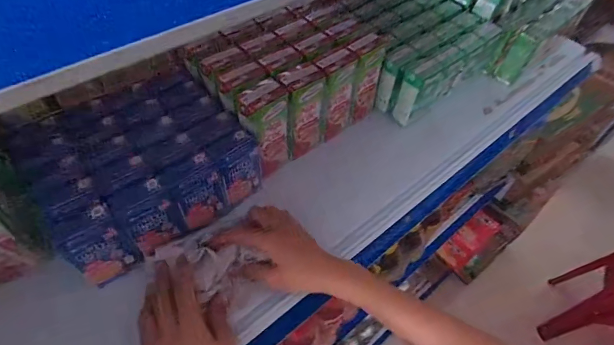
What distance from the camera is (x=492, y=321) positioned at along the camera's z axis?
1.383 meters

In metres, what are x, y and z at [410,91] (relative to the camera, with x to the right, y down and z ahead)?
(0.140, -0.109, 0.488)

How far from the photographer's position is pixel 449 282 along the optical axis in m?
1.402

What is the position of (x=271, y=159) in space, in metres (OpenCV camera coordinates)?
(-0.044, -0.017, 0.449)

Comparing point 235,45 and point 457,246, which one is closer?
point 235,45

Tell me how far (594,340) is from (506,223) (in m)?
0.565

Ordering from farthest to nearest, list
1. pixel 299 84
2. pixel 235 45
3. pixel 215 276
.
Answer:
pixel 235 45
pixel 299 84
pixel 215 276

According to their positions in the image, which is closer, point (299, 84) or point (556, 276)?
point (299, 84)

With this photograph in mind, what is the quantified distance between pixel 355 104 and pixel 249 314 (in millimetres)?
304

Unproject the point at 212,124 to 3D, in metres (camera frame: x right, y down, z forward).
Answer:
(-0.110, -0.056, 0.421)

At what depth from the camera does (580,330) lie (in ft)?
4.140

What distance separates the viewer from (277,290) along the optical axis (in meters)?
0.370

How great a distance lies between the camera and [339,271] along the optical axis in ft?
1.227

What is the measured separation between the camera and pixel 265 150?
0.432 m

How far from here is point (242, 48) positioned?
0.449 metres

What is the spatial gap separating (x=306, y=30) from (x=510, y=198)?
88.0 cm

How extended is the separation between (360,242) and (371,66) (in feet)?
0.738

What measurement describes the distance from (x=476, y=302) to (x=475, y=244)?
0.512 metres

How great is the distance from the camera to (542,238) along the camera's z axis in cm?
113.8

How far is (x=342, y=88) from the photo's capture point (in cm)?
45.6

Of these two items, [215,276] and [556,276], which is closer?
[215,276]

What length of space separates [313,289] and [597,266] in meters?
1.232

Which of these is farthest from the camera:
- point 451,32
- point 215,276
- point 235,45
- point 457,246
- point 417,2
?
point 457,246
